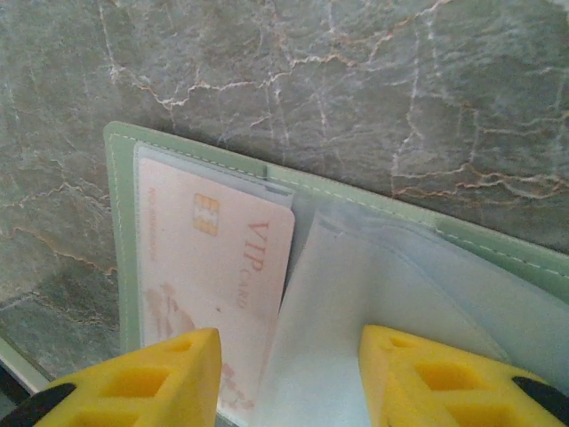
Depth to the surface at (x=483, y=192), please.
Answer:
About 72 millimeters.
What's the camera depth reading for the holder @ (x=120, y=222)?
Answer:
About 136 millimeters.
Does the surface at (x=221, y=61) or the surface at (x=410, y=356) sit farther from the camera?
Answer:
The surface at (x=221, y=61).
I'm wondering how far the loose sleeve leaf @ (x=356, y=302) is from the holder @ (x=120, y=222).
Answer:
About 97 millimeters.
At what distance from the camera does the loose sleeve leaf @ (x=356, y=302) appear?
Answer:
About 91 millimeters.
